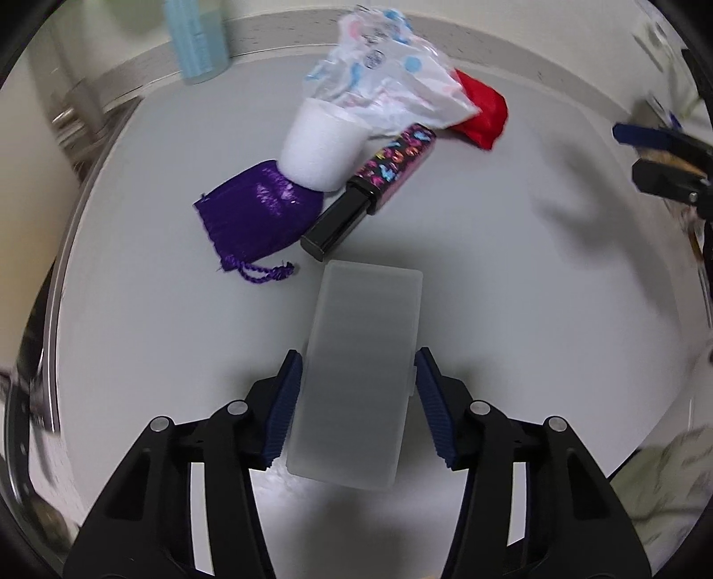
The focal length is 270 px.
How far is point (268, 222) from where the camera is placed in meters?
0.15

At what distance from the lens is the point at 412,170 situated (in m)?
0.17

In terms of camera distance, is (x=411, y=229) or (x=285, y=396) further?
(x=411, y=229)

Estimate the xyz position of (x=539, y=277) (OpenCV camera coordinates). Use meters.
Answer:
(0.132, -0.008, 0.165)

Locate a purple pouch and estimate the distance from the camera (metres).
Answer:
[258, 213], 0.149 metres

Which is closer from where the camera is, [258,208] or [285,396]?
[285,396]

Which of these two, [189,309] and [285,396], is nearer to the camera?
[285,396]

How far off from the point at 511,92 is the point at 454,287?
0.33 meters

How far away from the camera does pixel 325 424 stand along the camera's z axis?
11.9 cm

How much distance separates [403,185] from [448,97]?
74mm

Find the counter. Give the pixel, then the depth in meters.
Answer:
[512,311], 0.154 meters

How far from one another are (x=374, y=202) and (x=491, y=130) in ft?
0.45

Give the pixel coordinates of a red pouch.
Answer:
(481, 115)

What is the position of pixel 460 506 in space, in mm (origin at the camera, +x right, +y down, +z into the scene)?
(61, 126, 112)

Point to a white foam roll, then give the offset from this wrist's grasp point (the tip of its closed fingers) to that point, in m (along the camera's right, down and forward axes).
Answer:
(320,148), offset (-0.018, -0.110, 0.001)

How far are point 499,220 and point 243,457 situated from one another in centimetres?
20.4

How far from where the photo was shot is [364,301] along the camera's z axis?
0.14 metres

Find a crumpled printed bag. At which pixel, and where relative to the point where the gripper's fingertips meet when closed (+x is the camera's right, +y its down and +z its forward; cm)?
(383, 84), offset (2.2, -19.0, 3.5)

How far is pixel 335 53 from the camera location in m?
0.16

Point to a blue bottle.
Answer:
[196, 40]

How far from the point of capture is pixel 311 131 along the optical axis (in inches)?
5.01

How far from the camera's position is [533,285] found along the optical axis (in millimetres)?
162

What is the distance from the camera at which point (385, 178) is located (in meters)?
0.15
